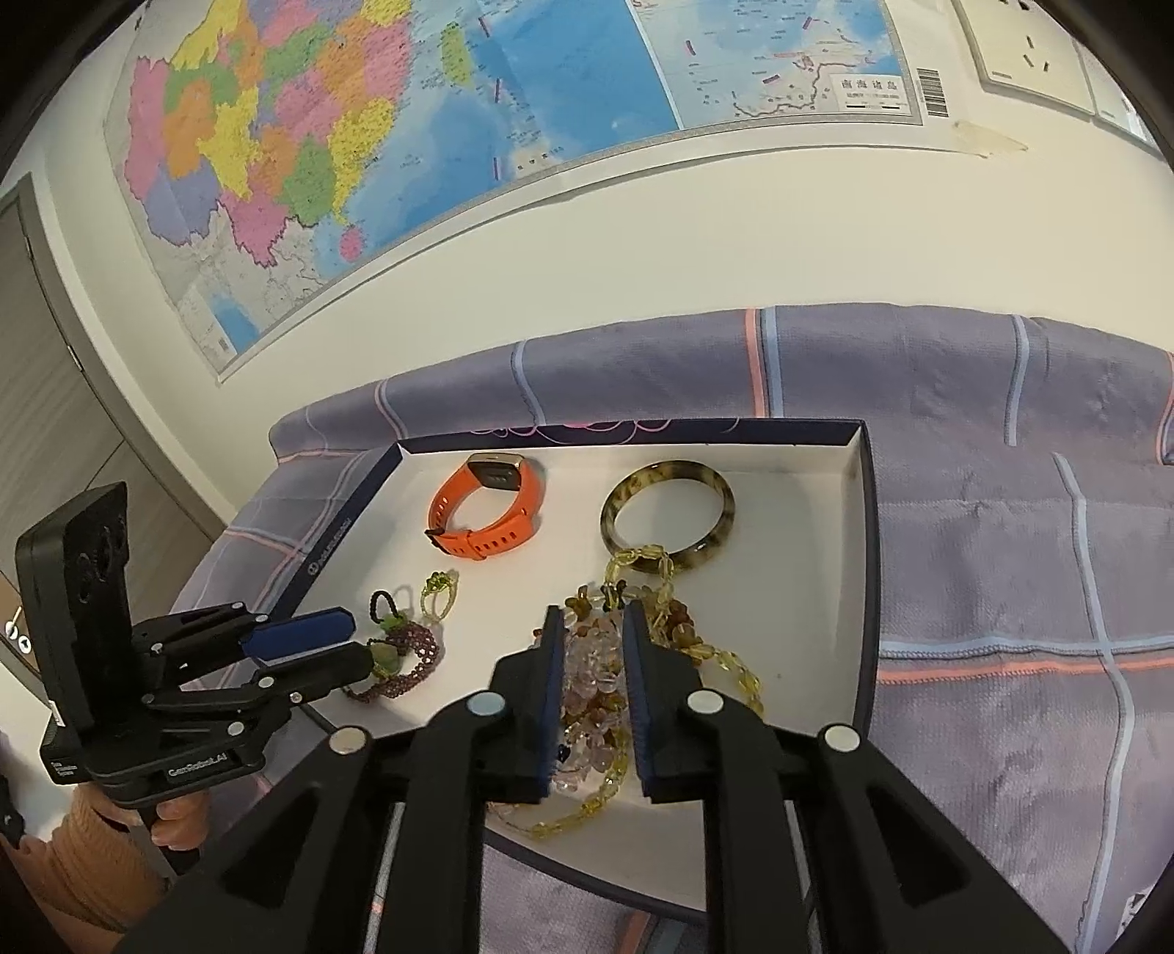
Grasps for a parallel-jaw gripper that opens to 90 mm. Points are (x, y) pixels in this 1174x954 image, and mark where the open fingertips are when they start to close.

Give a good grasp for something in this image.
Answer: [[424, 549], [553, 476]]

